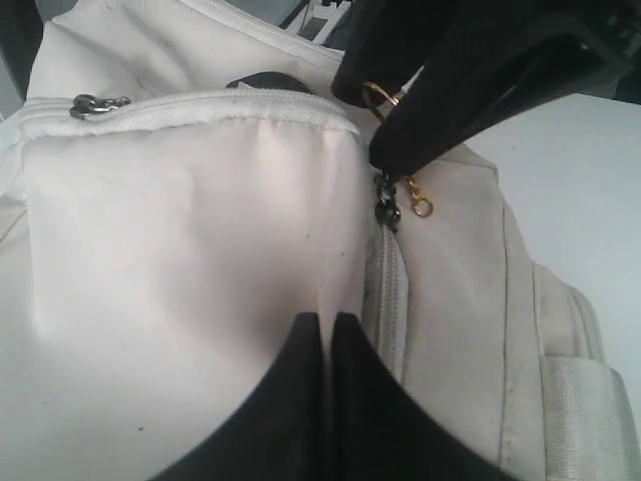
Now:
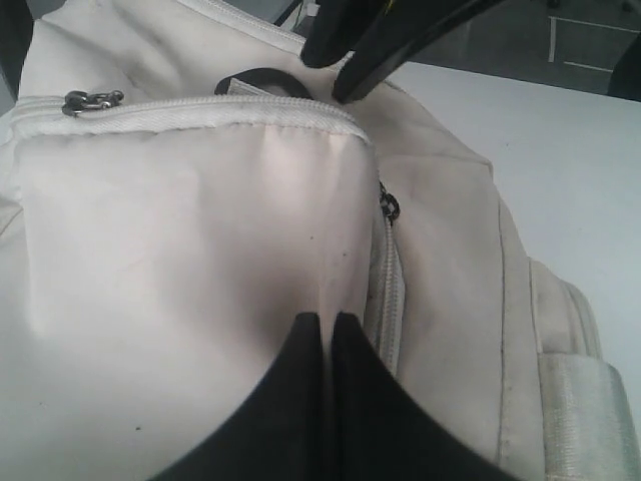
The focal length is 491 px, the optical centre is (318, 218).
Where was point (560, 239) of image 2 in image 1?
[565, 243]
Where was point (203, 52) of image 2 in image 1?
[215, 54]
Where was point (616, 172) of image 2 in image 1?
[622, 177]
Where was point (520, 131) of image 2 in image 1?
[527, 135]
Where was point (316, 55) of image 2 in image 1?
moved
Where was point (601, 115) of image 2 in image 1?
[608, 120]
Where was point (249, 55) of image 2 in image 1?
[260, 57]
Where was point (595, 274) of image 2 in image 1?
[599, 277]
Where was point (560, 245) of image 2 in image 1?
[565, 247]
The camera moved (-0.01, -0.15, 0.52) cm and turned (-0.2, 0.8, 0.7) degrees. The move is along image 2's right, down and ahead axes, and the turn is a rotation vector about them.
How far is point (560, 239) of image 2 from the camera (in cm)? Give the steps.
Same point in image 1: (565, 243)
Lens distortion: small
With the camera's turn undone = (565, 243) rotated by (0.2, -0.8, -0.7) degrees = (557, 238)
Shift in x = 557 - 560 = -3 px, too small to triangulate
Depth by eye ≈ 40.3 cm
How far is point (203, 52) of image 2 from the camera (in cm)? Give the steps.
Same point in image 1: (215, 54)
Lens distortion: small
With the camera's turn undone = (215, 54) rotated by (0.2, -0.8, -0.7) degrees = (206, 53)
Shift in x = 206 - 203 = 3 px, too small to triangulate
Depth by eye ≈ 23.5 cm
